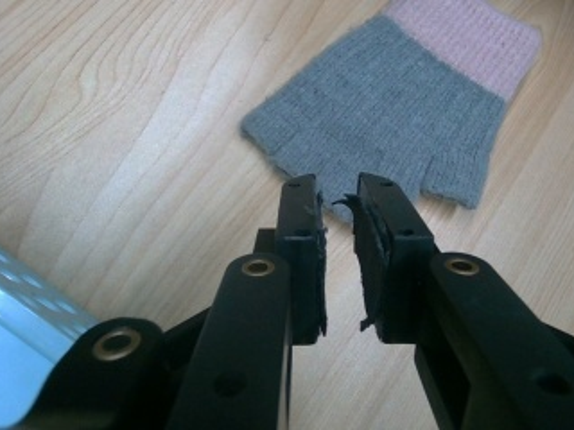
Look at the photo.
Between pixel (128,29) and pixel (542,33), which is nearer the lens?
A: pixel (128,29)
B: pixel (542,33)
A

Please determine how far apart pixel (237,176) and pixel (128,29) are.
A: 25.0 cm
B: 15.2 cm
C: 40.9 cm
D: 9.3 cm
D

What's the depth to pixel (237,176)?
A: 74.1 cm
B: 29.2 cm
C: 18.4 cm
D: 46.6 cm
C

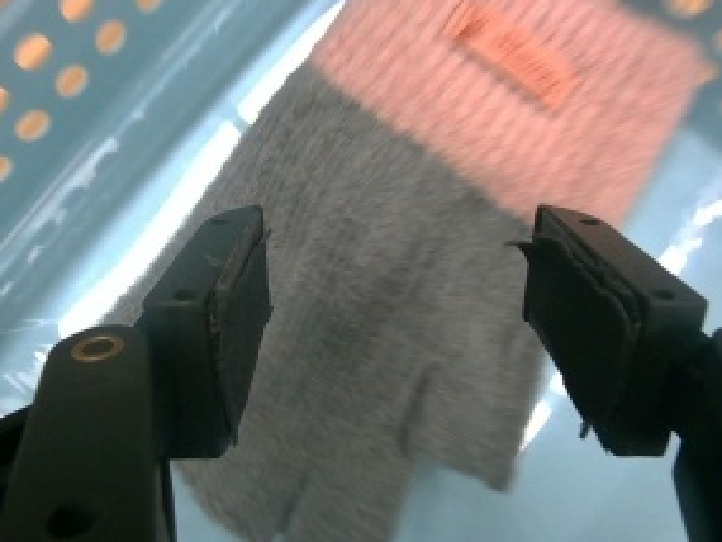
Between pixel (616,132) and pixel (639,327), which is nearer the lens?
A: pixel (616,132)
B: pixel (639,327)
B

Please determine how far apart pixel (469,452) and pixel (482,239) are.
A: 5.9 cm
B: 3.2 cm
A

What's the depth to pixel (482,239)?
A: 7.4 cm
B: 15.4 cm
B

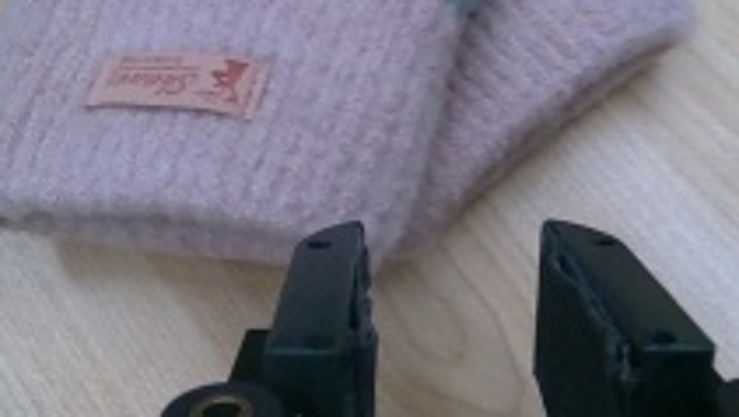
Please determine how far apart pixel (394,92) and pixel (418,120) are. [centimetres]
0.6 cm.

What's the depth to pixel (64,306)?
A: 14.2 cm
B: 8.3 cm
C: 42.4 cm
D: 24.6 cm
A

